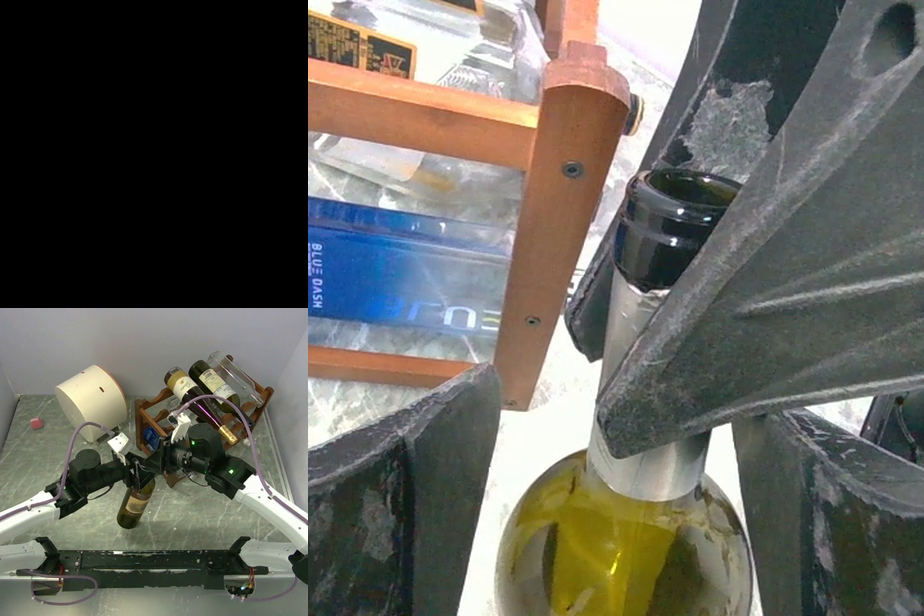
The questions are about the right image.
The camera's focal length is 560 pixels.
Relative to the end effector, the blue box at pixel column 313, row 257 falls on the left.
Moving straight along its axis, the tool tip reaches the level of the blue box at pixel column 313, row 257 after 14.4 cm.
